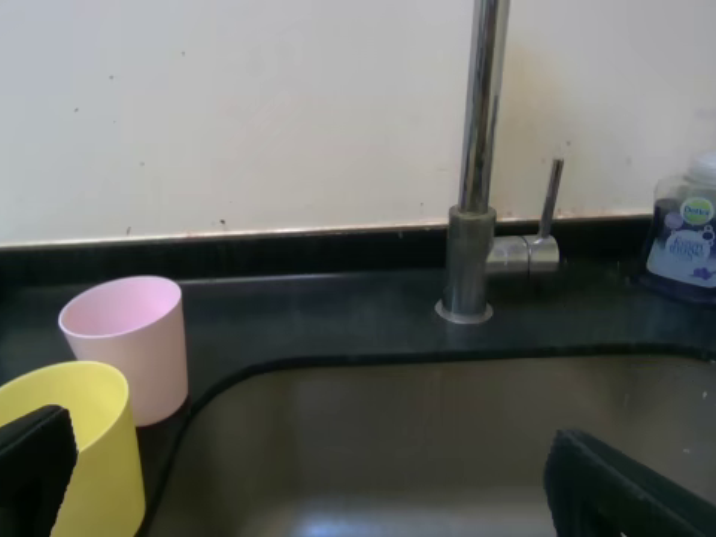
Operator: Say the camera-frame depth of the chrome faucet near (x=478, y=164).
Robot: 0.376 m.
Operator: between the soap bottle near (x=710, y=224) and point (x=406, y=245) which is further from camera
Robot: Point (x=406, y=245).
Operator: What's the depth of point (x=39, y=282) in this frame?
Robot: 0.488 m.
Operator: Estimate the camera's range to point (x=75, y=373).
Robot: 0.268 m.
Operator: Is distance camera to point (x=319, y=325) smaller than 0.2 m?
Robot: No.
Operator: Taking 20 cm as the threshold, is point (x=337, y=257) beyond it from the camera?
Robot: Yes.
